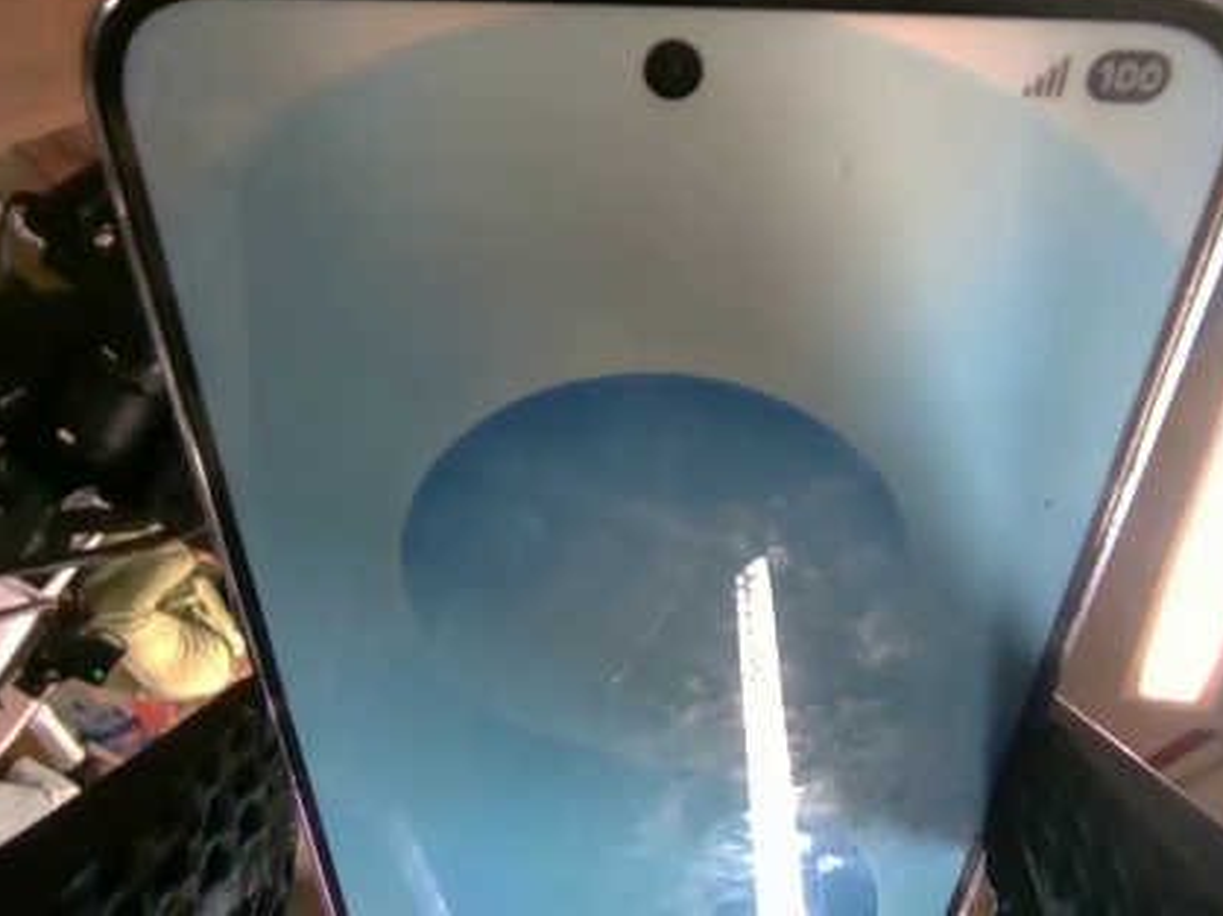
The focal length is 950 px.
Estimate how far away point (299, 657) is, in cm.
8.1
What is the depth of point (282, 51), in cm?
5.6
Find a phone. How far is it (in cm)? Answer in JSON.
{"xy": [677, 273], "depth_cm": 6.2}
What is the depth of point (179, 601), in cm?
169.9
